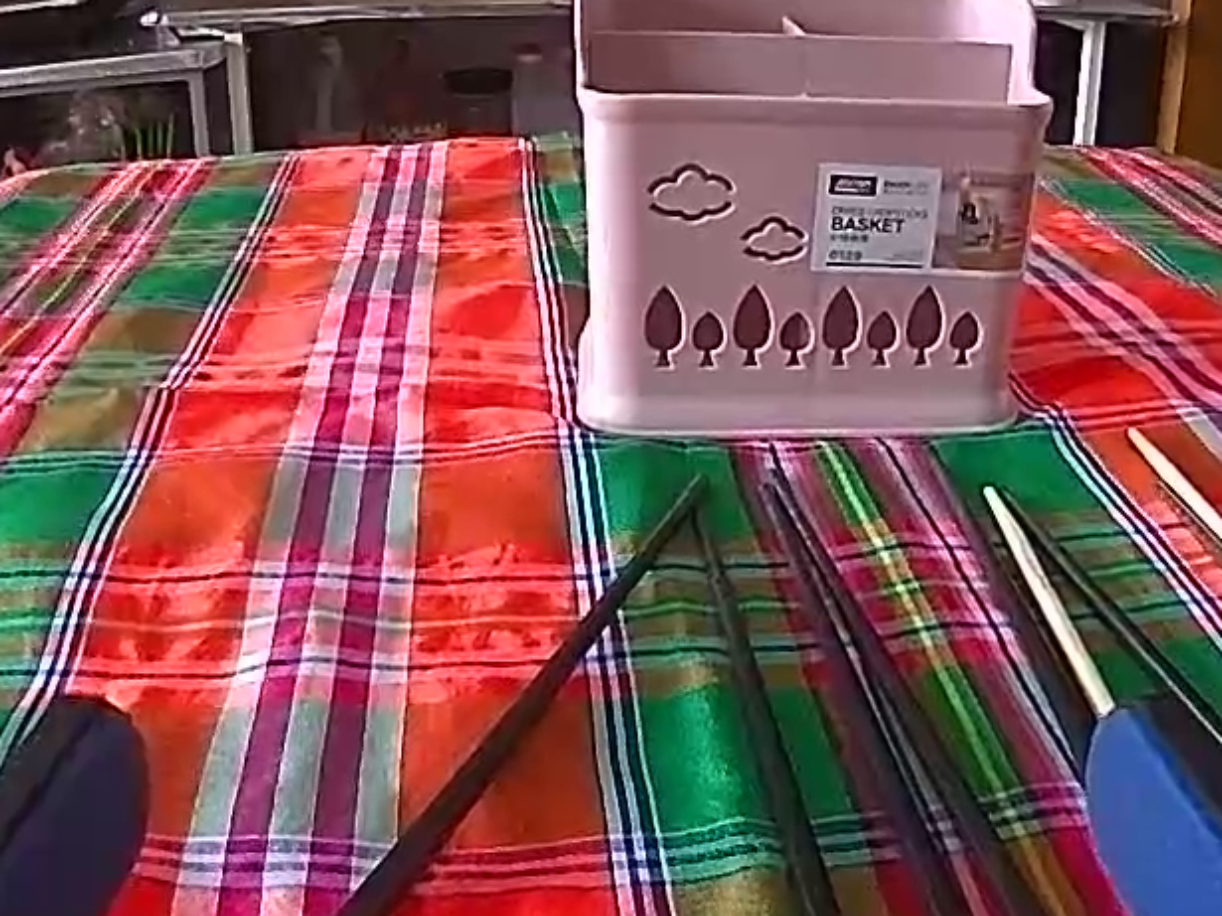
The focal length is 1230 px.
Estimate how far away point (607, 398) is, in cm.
39.4
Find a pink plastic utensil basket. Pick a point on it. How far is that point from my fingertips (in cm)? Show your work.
Where the fingertips would meet: at (619, 680), depth ~ 13.1 cm
Pink plastic utensil basket: at (807, 205), depth ~ 36.5 cm
Forward = object depth - fingertip depth = 36.5 - 13.1 = 23.4 cm
Right of the fingertips ~ 5.6 cm
Down from the fingertips ~ -8.2 cm
Distance = sqrt(forward**2 + right**2 + down**2) = sqrt(23.4**2 + 5.6**2 + (-8.2)**2) = 25.4 cm
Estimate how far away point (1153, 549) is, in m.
0.325
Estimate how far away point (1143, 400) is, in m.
0.400
